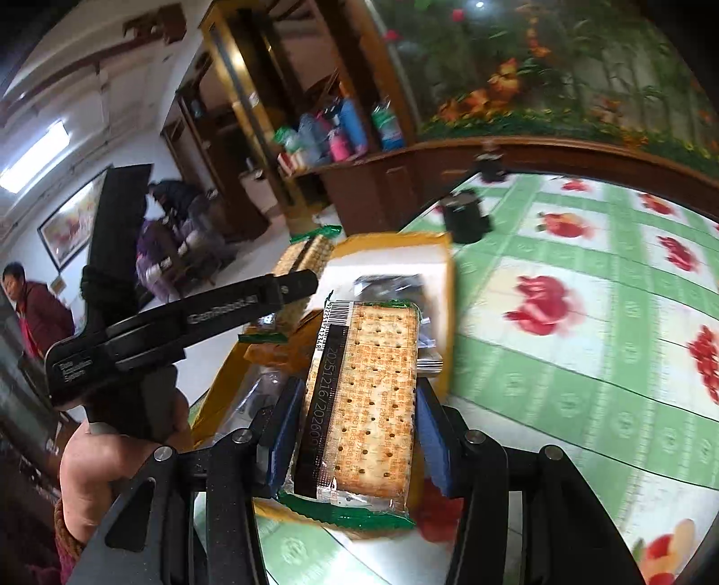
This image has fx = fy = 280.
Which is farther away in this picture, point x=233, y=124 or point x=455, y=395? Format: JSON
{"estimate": "point x=233, y=124"}
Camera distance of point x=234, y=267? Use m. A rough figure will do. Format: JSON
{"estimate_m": 3.0}
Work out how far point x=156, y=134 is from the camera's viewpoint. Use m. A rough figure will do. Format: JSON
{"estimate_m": 3.1}
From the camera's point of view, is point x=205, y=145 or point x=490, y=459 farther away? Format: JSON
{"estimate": "point x=205, y=145"}
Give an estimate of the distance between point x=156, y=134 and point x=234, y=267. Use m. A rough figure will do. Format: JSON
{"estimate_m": 3.2}
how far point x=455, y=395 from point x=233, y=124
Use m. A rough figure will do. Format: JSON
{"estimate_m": 4.5}
